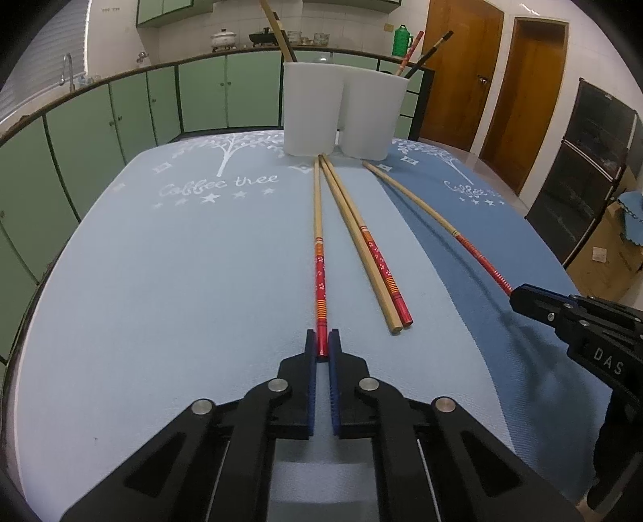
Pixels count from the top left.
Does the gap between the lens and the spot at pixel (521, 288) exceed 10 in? No
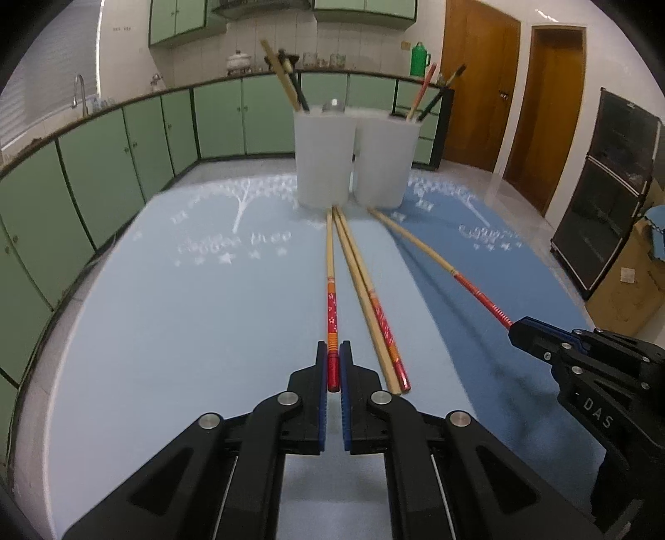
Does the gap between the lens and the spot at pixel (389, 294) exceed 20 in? No
